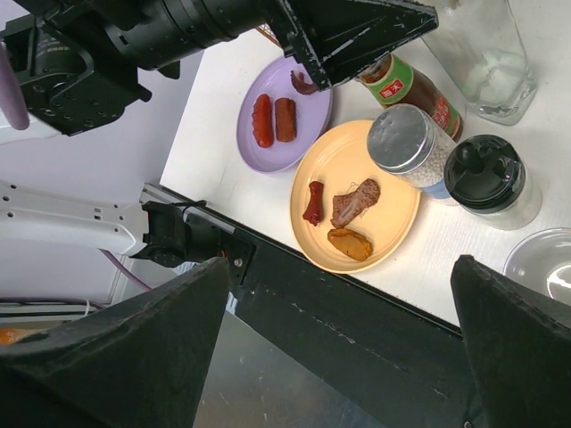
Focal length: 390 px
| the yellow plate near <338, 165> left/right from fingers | left by 0.6 centimeters |
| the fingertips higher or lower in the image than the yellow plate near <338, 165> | lower |
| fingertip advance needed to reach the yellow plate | 31.4 centimeters |
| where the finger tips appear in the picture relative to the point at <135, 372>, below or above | above |
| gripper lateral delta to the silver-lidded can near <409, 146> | right by 5.5 centimeters |
